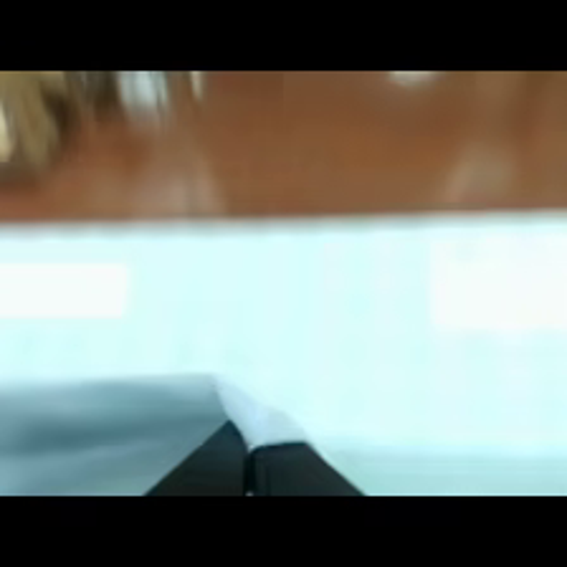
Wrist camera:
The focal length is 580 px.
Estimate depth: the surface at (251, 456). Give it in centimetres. Looks like 18.1 centimetres.
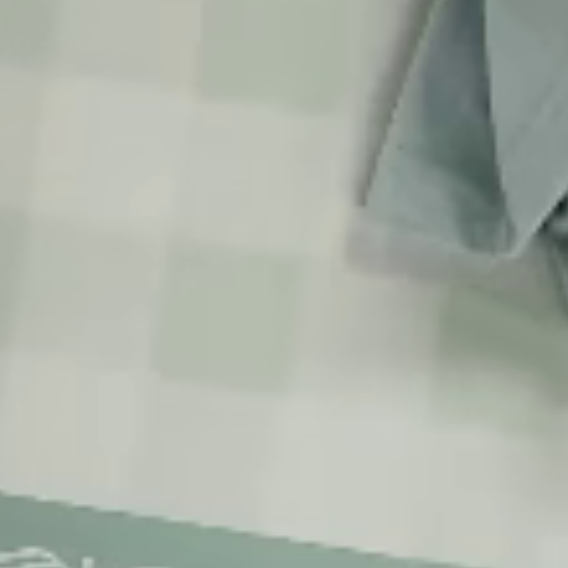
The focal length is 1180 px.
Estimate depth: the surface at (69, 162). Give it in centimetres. Looks like 34.7 centimetres.
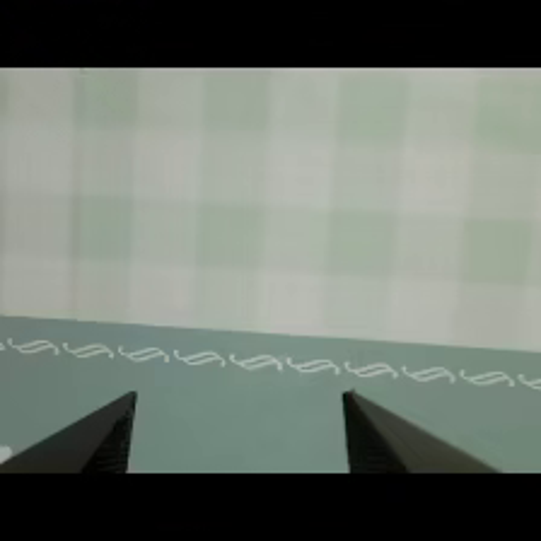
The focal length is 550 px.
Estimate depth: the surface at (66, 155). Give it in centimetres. Looks like 35.0 centimetres.
